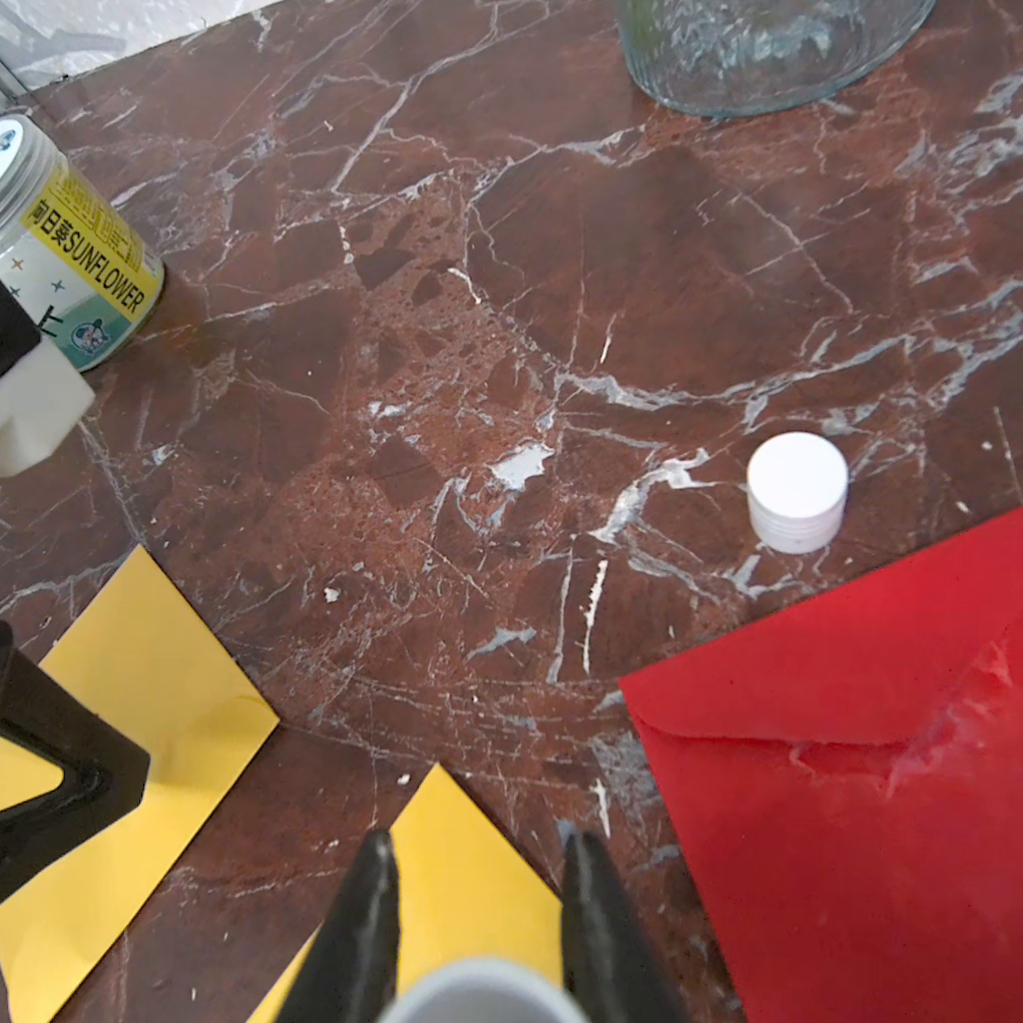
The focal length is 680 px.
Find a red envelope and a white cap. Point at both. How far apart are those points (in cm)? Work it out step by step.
Red envelope: pixel (1002, 871), depth: about 13.9 cm
White cap: pixel (795, 474), depth: about 17.4 cm
Gap across the image: about 8.1 cm
Depth gap = 17.4 - 13.9 = 3.5 cm
Distance = sqrt(gap across the image^2 + depth gap^2) = sqrt(8.1^2 + 3.5^2) = 8.8 cm
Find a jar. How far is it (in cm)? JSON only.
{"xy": [0, 198], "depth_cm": 29.4}
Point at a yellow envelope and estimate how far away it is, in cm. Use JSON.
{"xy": [140, 661], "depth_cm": 25.1}
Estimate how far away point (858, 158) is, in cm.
24.0
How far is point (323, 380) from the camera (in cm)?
28.8
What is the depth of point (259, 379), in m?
0.304
